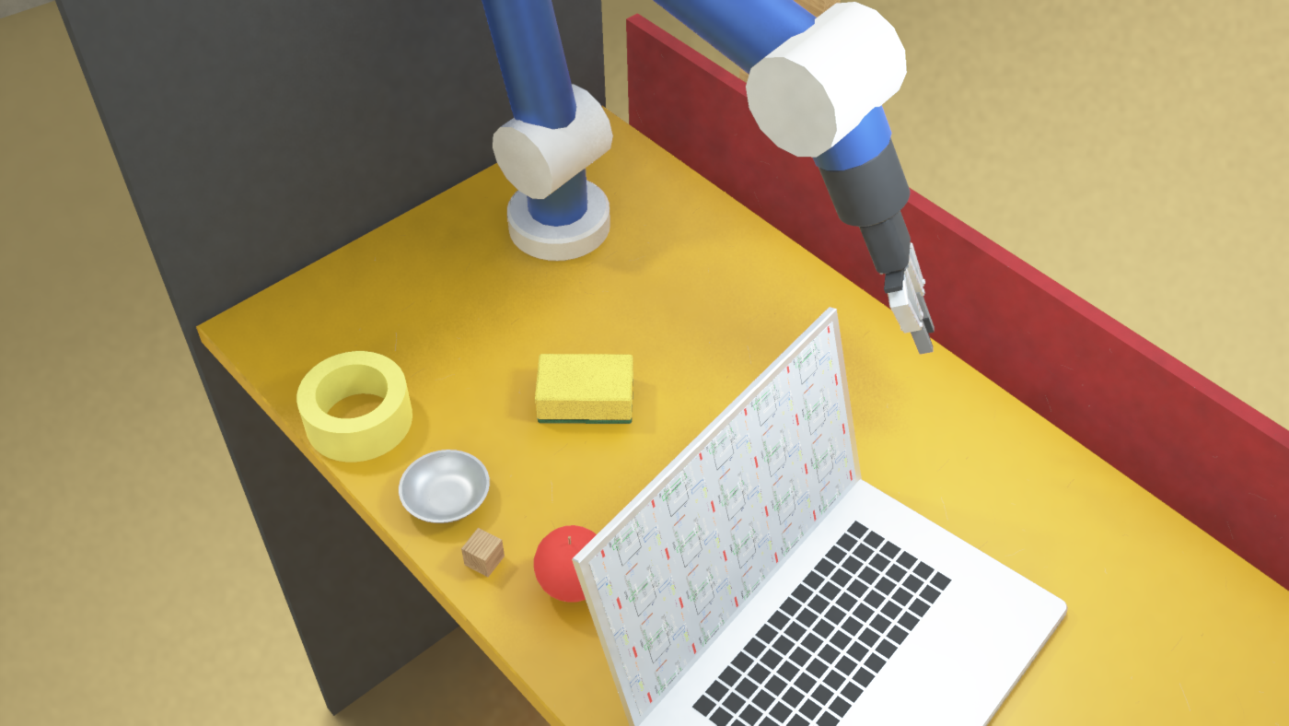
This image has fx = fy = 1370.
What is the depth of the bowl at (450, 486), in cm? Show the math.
Actual size ≈ 9.1 cm
Edges: (399, 486), (488, 486)
Apparent size = 488 - 399 = 89 px
Depth = focal length × actual size / apparent size = 1370 × 9.1 / 89 = 140.1 cm
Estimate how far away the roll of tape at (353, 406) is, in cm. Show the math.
Actual size ≈ 11.1 cm
Edges: (302, 419), (407, 393)
Apparent size = √((407 - 302)² + (419 - 393)²) = 108 px
Depth = focal length × actual size / apparent size = 1370 × 11.1 / 108 = 140.8 cm
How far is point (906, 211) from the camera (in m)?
1.556
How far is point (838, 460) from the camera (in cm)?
135.3
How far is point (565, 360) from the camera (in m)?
1.477
